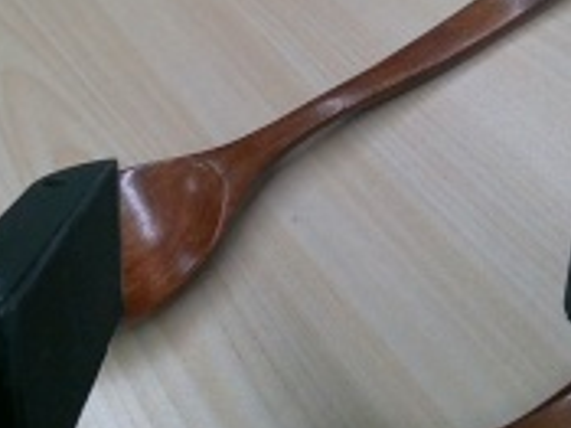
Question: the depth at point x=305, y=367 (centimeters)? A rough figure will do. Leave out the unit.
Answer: 16

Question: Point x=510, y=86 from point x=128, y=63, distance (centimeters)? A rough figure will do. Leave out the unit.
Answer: 11

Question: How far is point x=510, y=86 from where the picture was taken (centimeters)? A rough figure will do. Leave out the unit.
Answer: 19

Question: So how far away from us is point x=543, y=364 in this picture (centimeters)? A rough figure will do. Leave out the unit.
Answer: 15

